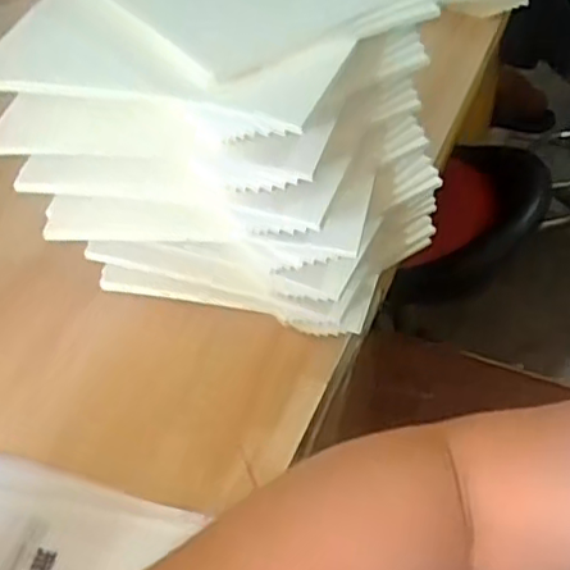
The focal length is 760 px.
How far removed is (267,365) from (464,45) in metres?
0.559

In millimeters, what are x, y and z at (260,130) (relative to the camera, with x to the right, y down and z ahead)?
(-15, -94, 460)

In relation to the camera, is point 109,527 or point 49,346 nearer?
point 109,527

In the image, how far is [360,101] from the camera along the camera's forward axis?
54.8cm

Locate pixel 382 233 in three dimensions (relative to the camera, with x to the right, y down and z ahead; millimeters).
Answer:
(89, -47, 684)

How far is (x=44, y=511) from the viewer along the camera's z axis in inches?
23.53

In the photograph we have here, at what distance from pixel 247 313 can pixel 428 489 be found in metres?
0.379

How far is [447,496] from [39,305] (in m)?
0.525

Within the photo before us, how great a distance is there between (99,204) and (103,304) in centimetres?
16.5

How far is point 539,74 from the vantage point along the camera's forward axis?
1.526m

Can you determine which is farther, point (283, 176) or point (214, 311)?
point (214, 311)

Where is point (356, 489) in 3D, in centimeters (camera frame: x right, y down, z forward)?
(3.0, 8.5, 31.4)

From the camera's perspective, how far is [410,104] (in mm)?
604

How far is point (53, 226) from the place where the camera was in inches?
24.51

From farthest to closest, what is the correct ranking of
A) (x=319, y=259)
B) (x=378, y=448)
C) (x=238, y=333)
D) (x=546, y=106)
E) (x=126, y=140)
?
1. (x=546, y=106)
2. (x=238, y=333)
3. (x=319, y=259)
4. (x=126, y=140)
5. (x=378, y=448)

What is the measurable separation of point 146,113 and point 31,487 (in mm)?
317

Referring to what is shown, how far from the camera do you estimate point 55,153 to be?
21.50 inches

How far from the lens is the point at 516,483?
0.313 metres

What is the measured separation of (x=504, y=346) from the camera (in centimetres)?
174.6

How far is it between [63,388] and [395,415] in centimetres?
61.2

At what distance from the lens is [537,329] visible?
5.773 feet

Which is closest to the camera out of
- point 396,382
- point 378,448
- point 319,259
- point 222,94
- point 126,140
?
point 378,448

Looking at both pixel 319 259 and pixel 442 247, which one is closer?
pixel 319 259
